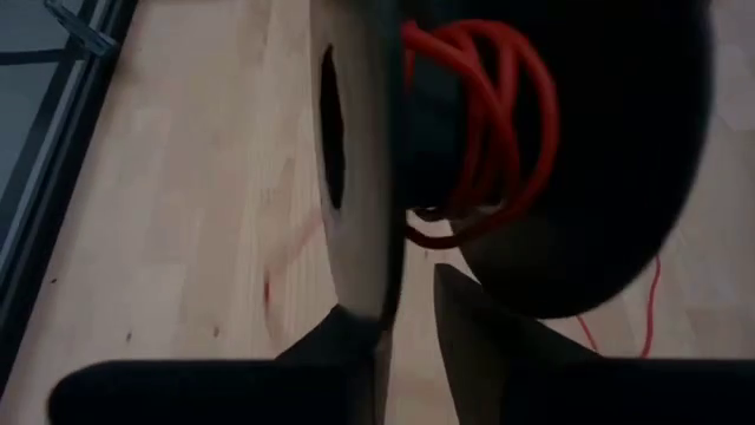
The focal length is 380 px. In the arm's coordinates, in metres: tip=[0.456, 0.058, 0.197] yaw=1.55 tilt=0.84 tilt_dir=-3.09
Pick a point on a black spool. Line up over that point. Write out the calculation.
Black spool: at (555, 177)
Spot straight below the gripper: (415, 282)
Gap right in the image ≈ 0.023 m
Gap up in the image ≈ -0.001 m
Image right, in the arm's axes = (cos(yaw), sin(yaw)) = (cos(1.55), sin(1.55)) = (0.021, 1.000)
Image up, in the arm's axes = (-sin(yaw), cos(yaw)) = (-1.000, 0.021)
Move = gap right · image right + gap up · image up = 0.023 · (0.021, 1.000) + (-0.001) · (-1.000, 0.021) = (0.001, 0.023) m
Goal = tip + move = (0.456, 0.058) + (0.001, 0.023) = (0.457, 0.081) m
Distance to move = √(0.001² + 0.023²) = 0.023 m
Lined up already (within 0.02 m)? 0.023 ≥ 0.02, so no
